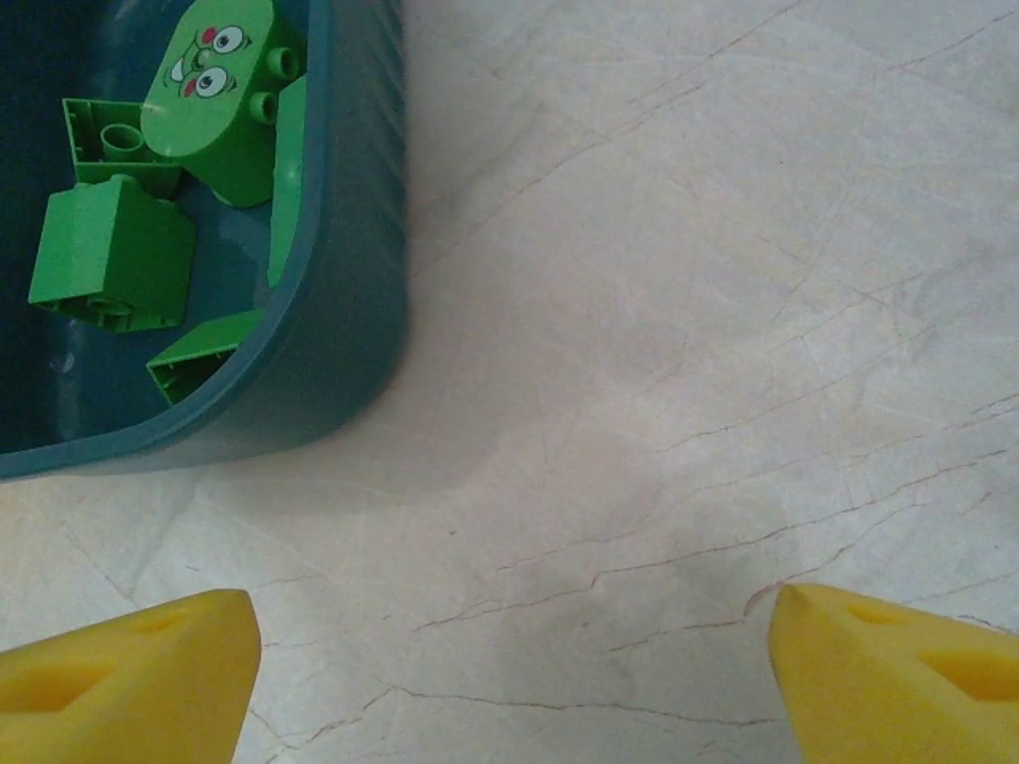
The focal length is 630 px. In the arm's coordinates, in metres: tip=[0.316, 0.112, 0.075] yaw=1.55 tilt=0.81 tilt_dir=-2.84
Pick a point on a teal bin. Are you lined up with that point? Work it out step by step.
Teal bin: at (83, 409)
Where the gripper would land if lowered straight down: (593, 602)
Gap right in the image ~ -0.172 m
Gap up in the image ~ 0.060 m
Image right, in the arm's axes = (cos(yaw), sin(yaw)) = (cos(1.55), sin(1.55)) = (0.021, 1.000)
Image up, in the arm's axes = (-sin(yaw), cos(yaw)) = (-1.000, 0.021)
Move = gap right * image right + gap up * image up = -0.172 * (0.021, 1.000) + 0.060 * (-1.000, 0.021) = (-0.064, -0.171) m
Goal = tip + move = (0.316, 0.112) + (-0.064, -0.171) = (0.252, -0.059) m
Length of the move = sqrt((-0.064)**2 + (-0.171)**2) = 0.183 m
Lined up (within 0.02 m)? 0.183 >= 0.02, so no
